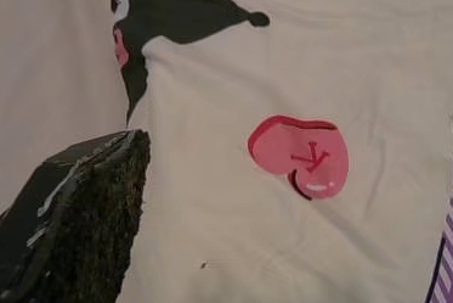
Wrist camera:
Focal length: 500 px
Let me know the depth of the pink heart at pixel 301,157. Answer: 34.8 cm
